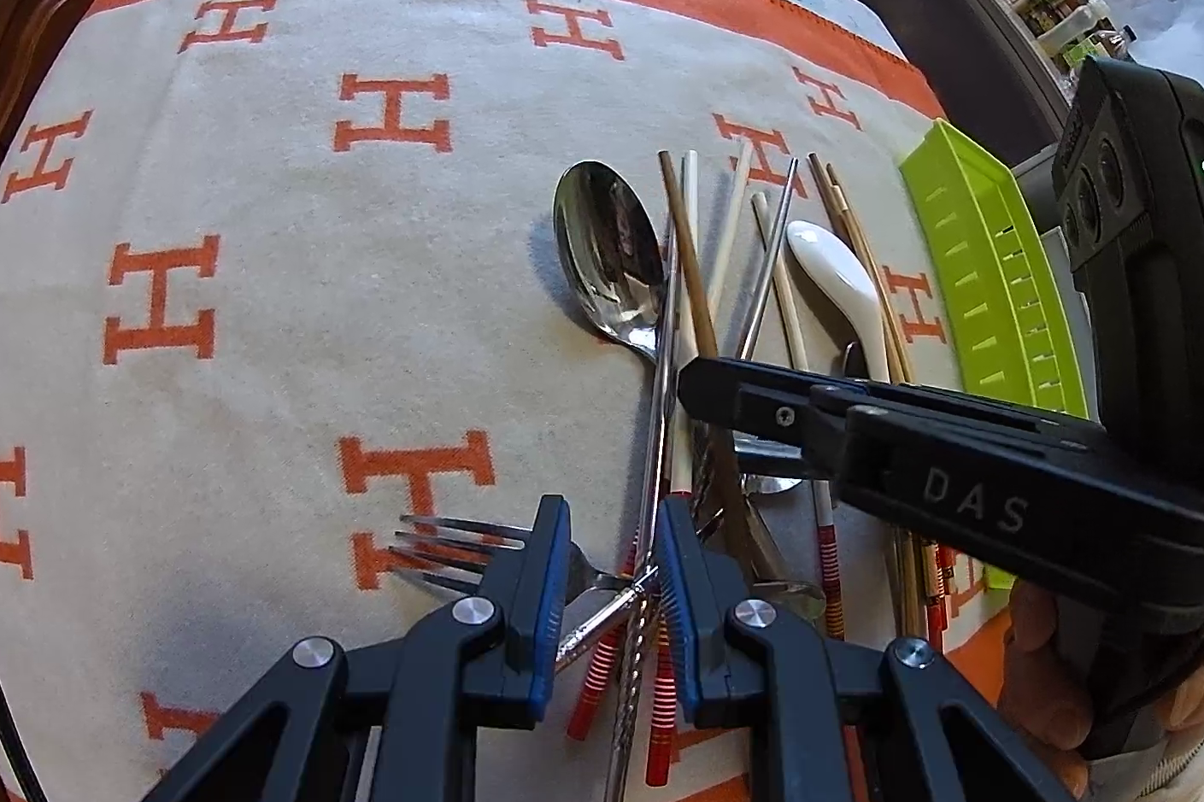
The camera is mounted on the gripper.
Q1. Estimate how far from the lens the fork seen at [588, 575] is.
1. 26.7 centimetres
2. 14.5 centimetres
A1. 2

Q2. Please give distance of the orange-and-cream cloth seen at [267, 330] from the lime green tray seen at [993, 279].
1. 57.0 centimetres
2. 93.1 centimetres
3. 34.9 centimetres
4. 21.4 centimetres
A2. 3

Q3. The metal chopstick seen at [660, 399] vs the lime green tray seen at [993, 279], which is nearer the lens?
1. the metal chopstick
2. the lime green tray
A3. 1

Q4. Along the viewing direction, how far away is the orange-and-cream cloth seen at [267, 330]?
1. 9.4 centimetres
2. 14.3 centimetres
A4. 2

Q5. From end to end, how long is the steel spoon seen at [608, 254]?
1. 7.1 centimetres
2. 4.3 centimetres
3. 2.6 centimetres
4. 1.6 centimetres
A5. 1

